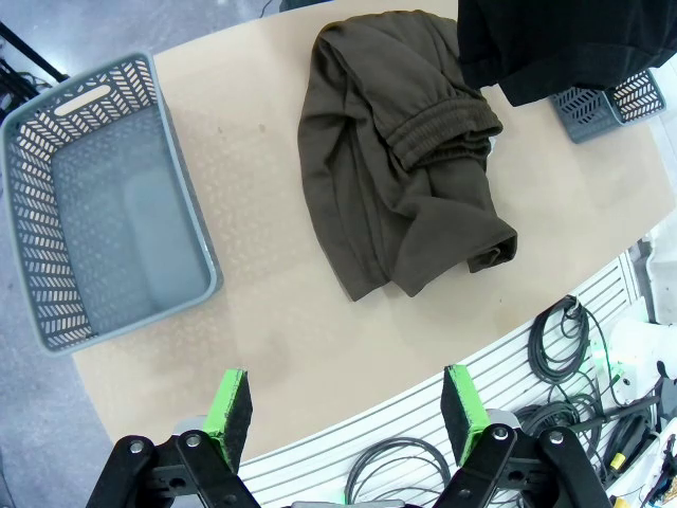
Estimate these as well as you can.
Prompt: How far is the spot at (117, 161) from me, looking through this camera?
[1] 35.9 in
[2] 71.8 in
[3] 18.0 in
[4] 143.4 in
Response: 3

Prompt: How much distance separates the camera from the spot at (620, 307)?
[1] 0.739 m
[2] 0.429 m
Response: 1

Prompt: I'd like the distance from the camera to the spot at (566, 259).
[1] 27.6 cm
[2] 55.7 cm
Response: 2

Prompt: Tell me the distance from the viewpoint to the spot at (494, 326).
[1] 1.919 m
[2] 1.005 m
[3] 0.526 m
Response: 3

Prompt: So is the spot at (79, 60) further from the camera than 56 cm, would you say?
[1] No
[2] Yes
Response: 2

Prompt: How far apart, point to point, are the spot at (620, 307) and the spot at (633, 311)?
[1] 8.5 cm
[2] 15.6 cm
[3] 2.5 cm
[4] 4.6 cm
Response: 4

